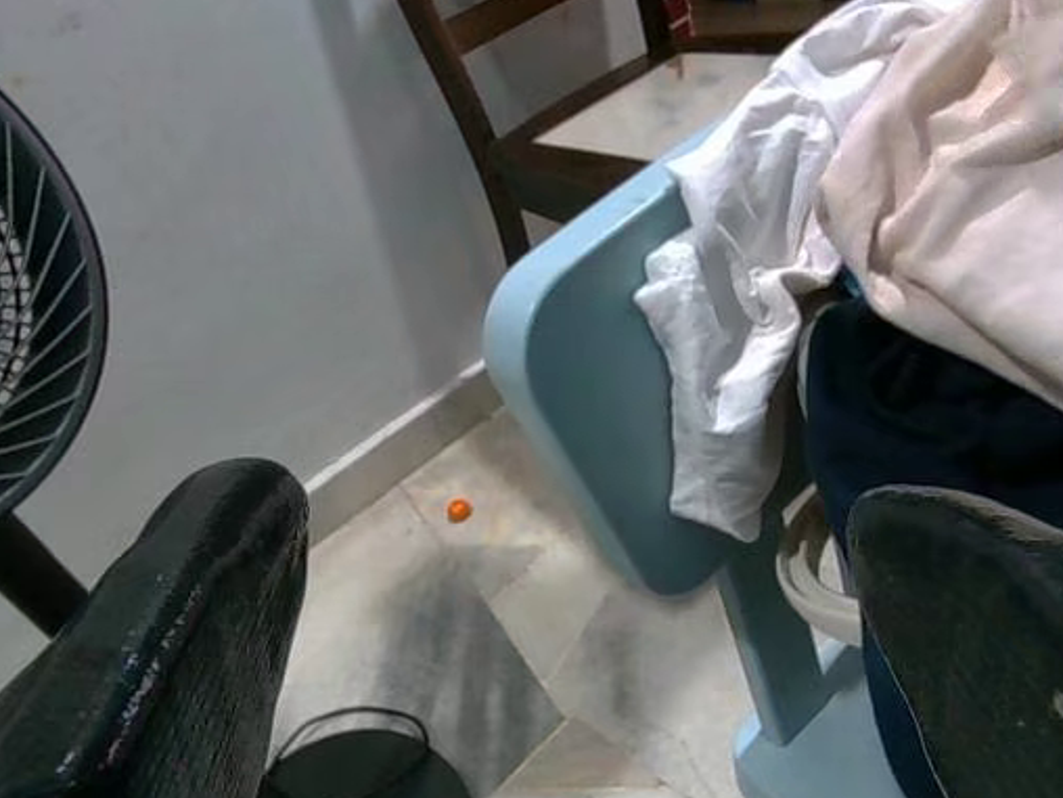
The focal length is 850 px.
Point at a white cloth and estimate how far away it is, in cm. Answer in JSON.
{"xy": [716, 300], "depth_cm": 32.3}
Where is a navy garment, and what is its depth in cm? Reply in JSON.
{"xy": [902, 413], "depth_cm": 25.9}
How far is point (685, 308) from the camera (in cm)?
32.4
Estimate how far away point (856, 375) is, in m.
0.273
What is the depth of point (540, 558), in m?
1.113
